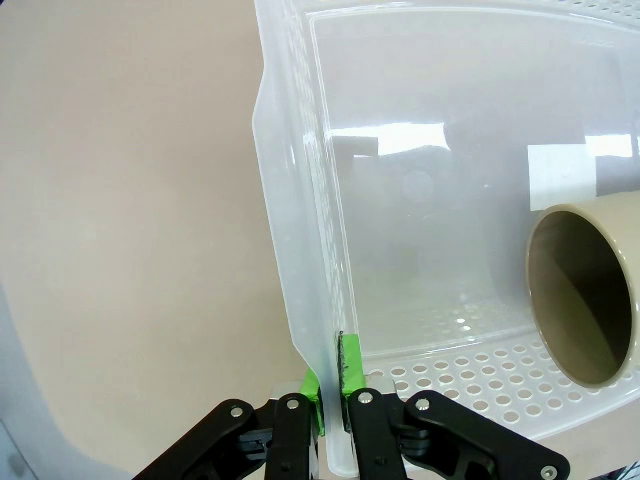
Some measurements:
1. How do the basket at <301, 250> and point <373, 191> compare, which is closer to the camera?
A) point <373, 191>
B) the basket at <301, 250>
B) the basket at <301, 250>
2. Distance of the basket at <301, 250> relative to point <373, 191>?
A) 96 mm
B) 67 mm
A) 96 mm
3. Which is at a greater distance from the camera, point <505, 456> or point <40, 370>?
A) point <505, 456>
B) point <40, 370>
B) point <40, 370>
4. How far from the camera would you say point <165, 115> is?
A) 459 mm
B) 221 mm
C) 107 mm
B) 221 mm
